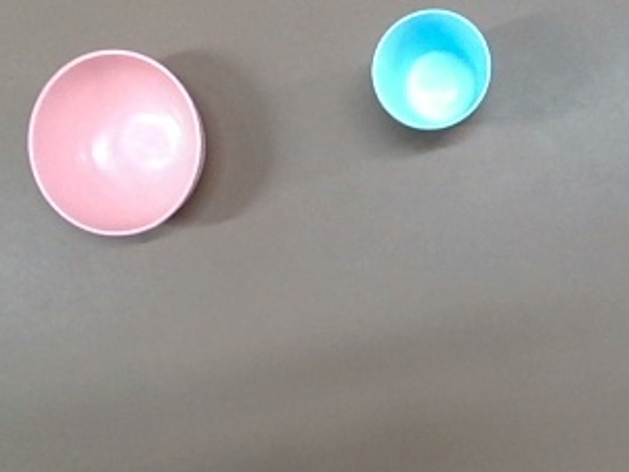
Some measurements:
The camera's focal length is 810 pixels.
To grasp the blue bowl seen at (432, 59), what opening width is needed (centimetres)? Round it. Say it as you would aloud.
eight centimetres
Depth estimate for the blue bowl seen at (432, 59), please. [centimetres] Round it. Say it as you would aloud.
fifty-eight centimetres
